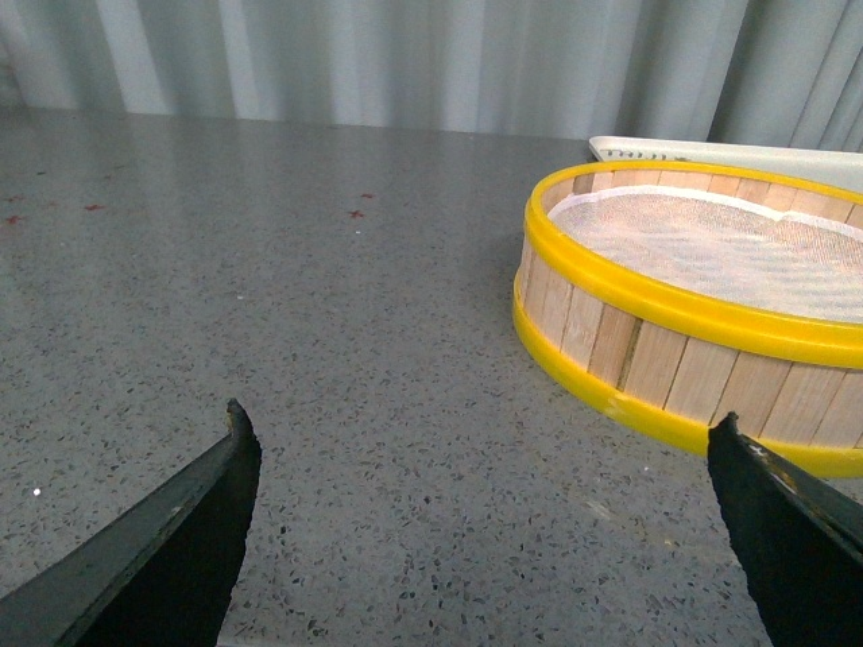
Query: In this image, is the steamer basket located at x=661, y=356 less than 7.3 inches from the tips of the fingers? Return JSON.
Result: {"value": true}
